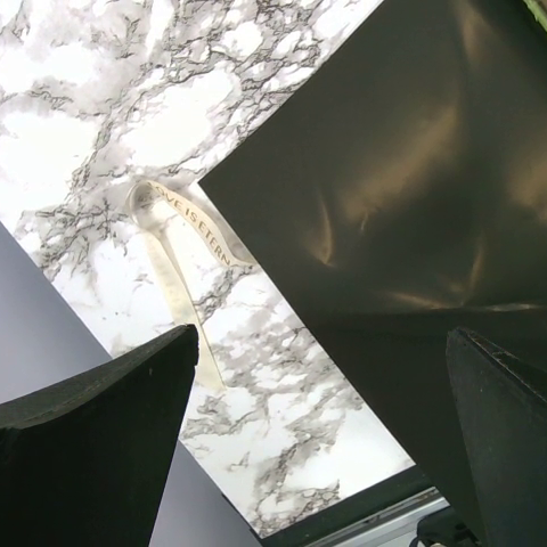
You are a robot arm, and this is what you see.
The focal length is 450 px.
How far are the fingers' ends from the marble?
A) 33.4 cm B) 22.3 cm
A
How far ahead, along the approach direction, is the cream ribbon from the gripper fingers?
A) 31.9 cm B) 18.5 cm
B
I need to line up with the cream ribbon. How far sideways?
A) left by 14.9 cm B) right by 14.9 cm
A
